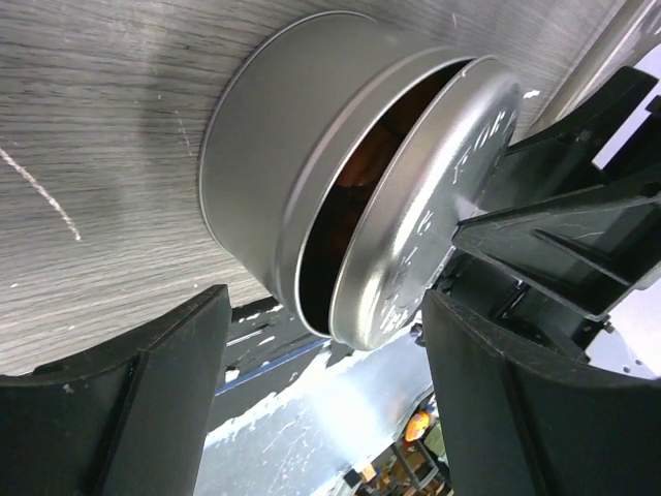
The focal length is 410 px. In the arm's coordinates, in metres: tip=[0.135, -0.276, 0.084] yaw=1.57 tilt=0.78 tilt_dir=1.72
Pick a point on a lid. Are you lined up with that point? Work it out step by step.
Lid: pixel (430, 186)
Spot straight below the gripper: (324, 295)
Gap right in the image: about 0.031 m
Gap up in the image: about 0.041 m
Image right, in the arm's axes = (cos(yaw), sin(yaw)) = (cos(1.57), sin(1.57)) = (0.001, 1.000)
Image up, in the arm's axes = (-sin(yaw), cos(yaw)) = (-1.000, 0.001)
Move = gap right * image right + gap up * image up = 0.031 * (0.001, 1.000) + 0.041 * (-1.000, 0.001) = (-0.041, 0.031) m
Target = tip + move = (0.135, -0.276) + (-0.041, 0.031) = (0.094, -0.245) m
Distance to move = sqrt((-0.041)^2 + 0.031^2) = 0.051 m
Lined up (within 0.02 m)? 0.051 >= 0.02, so no
